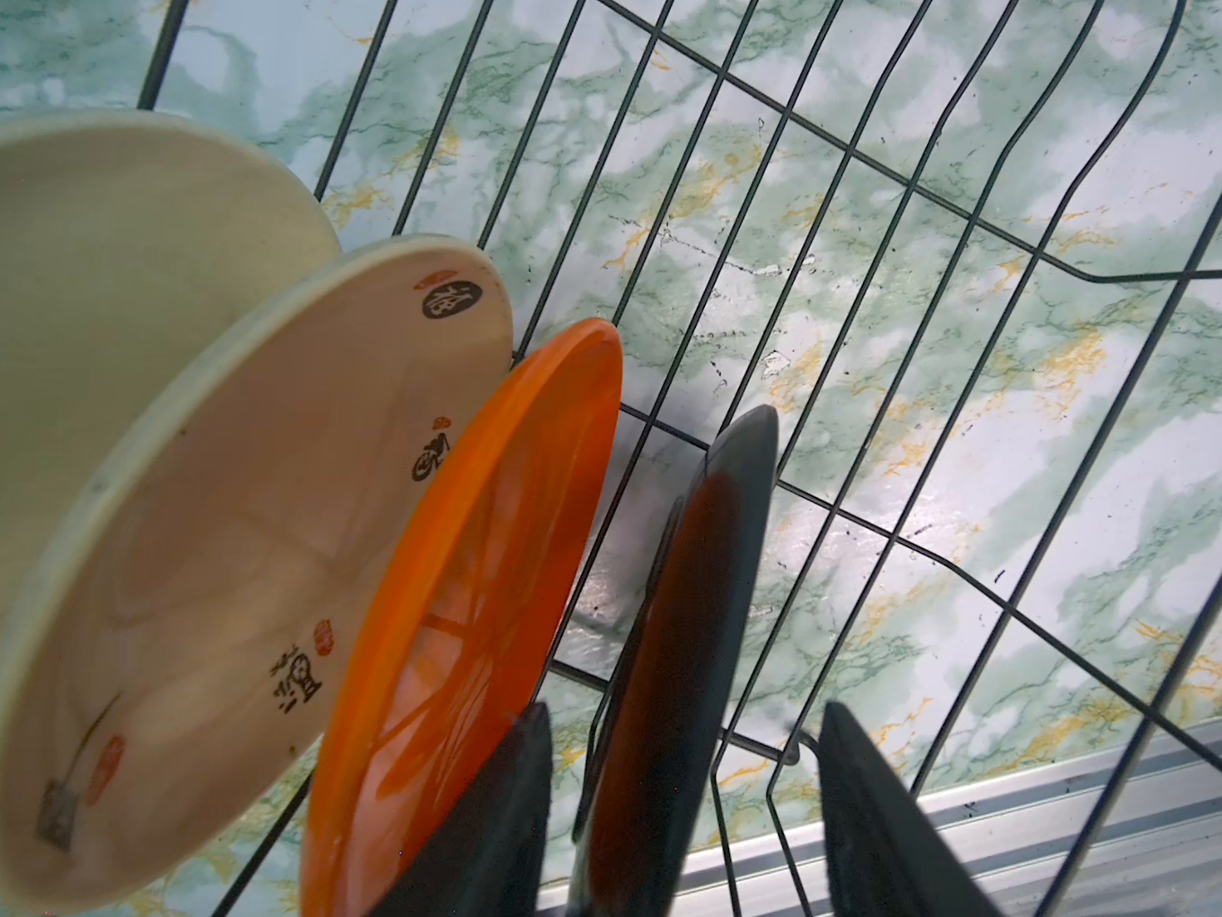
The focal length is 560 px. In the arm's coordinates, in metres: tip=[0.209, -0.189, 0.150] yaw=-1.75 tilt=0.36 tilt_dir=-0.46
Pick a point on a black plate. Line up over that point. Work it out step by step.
Black plate: pixel (644, 785)
Where the gripper would land: (677, 734)
Offset right in the picture ≈ -0.005 m
Offset up in the picture ≈ -0.009 m
Picture right, in the arm's axes = (cos(yaw), sin(yaw)) = (cos(-1.75), sin(-1.75)) = (-0.178, -0.984)
Picture up, in the arm's axes = (-sin(yaw), cos(yaw)) = (0.984, -0.178)
Move = offset right * picture right + offset up * picture up = -0.005 * (-0.178, -0.984) + (-0.009) * (0.984, -0.178) = (-0.008, 0.007) m
Goal = tip + move = (0.209, -0.189) + (-0.008, 0.007) = (0.201, -0.182) m
Distance to move = sqrt((-0.008)^2 + 0.007^2) = 0.011 m
Lined up before the move (within 0.02 m)? 0.011 < 0.02, so yes
